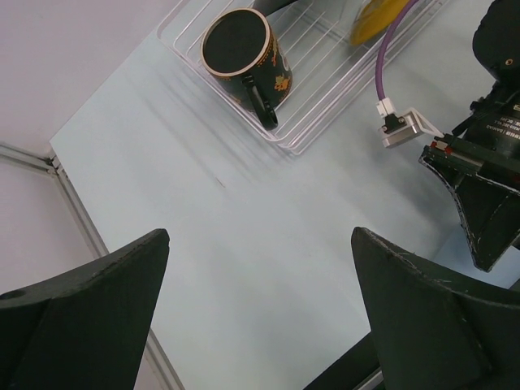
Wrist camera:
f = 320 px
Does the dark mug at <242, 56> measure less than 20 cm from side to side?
Yes

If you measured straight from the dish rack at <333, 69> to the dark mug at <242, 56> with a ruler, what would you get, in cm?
16.6 cm

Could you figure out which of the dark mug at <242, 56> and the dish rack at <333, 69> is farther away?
The dish rack

